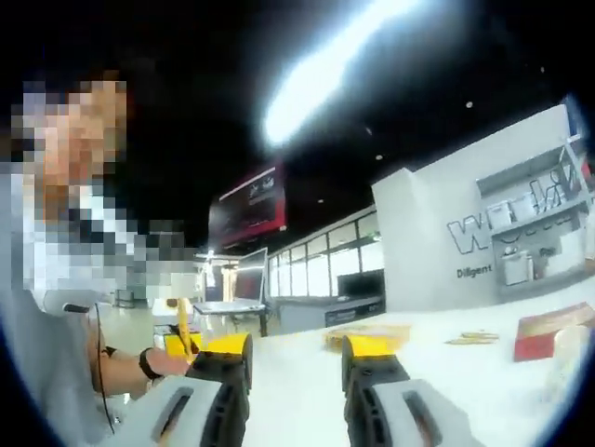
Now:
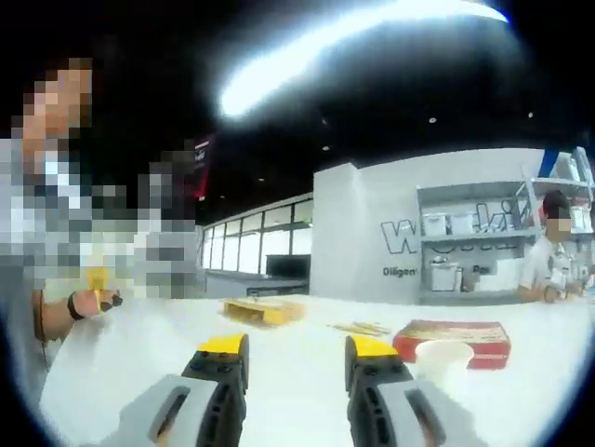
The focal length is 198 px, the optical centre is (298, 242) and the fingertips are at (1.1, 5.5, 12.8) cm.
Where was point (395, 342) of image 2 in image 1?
[519, 344]
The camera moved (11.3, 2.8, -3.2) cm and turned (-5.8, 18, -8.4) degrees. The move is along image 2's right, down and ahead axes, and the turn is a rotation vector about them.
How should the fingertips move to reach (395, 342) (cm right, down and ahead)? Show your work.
In image 1: (519, 344)
Lens distortion: too large to triangulate
Estimated depth ≈ 29.6 cm
Right of the camera ≈ 17.6 cm
Down from the camera ≈ 18.2 cm
Offset = (right, down, depth) − fingertips = (17.6, 18.2, 29.6) − (1.1, 5.5, 12.8) = (16.5, 12.7, 16.8) cm
Between the fingers? no
